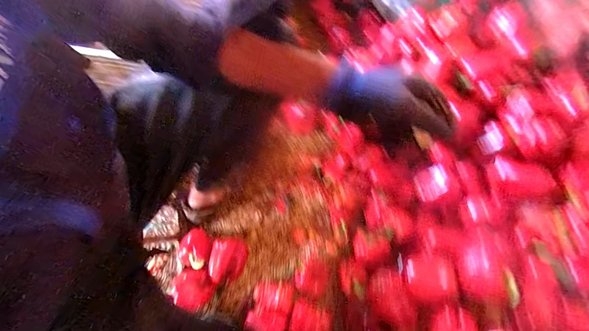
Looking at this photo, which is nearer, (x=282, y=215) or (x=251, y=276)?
(x=251, y=276)

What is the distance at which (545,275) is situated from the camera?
0.553 meters

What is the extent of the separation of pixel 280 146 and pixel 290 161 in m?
0.062

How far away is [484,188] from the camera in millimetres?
669

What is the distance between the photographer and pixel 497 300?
51.5 cm

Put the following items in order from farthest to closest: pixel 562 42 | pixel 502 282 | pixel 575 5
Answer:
pixel 575 5 → pixel 562 42 → pixel 502 282

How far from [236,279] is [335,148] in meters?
0.460

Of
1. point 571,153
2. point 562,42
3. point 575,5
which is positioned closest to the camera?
point 571,153

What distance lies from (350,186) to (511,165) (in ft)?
1.248

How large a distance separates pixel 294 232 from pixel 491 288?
44.1 cm

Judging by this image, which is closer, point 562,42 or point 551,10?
point 562,42

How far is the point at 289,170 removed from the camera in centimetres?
83.0

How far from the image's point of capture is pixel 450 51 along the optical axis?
804 millimetres

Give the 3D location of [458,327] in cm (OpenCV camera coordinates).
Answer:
(31.6, 31.1, 53.1)

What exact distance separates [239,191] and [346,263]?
0.353 meters

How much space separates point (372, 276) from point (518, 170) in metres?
0.421

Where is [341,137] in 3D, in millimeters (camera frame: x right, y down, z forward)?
(144, -87, 842)

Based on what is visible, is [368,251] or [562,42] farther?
[562,42]

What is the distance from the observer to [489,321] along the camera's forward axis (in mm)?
525

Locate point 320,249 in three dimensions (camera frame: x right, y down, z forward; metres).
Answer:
(0.068, 0.221, 0.722)

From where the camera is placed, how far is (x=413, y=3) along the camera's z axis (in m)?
0.850

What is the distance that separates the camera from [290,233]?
749 mm

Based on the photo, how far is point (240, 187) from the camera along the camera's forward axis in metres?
0.803
